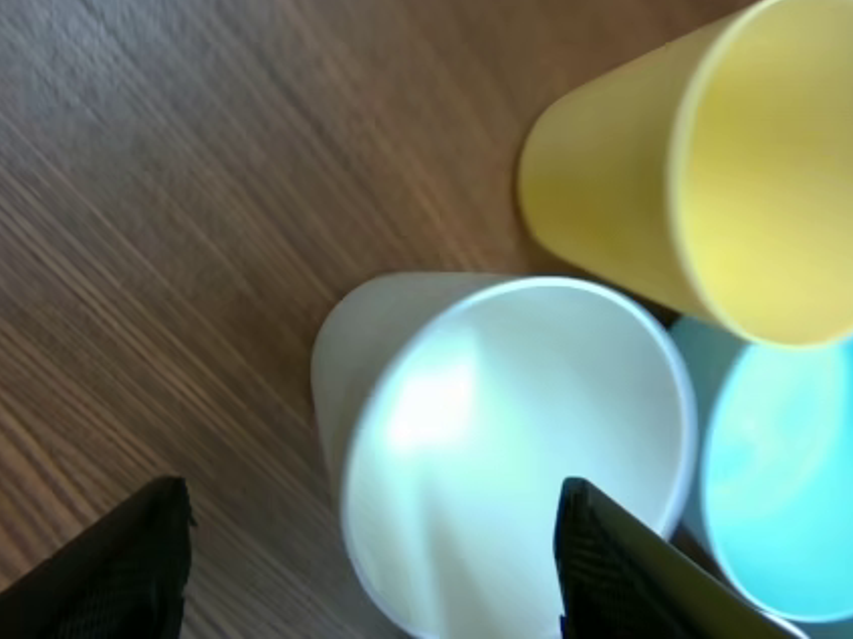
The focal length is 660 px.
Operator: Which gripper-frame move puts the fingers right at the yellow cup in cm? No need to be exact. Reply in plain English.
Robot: In the tool frame, the yellow cup is offset from the fingertips by 10 centimeters right, 2 centimeters up and 11 centimeters forward.
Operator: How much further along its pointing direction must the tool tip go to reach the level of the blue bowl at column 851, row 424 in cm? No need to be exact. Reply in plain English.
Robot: Along the tool axis, the blue bowl sits beyond the tool tip by 13 centimeters.
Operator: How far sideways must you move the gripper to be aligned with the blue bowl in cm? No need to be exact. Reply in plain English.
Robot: Measured sideways from the fingers, the position of the blue bowl is 18 centimeters right.
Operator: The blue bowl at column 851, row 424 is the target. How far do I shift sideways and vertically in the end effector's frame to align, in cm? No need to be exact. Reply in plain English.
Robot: In the gripper's frame, pointing the fingers straight at the blue bowl at column 851, row 424 calls for a shift of 18 centimeters right and 9 centimeters down.
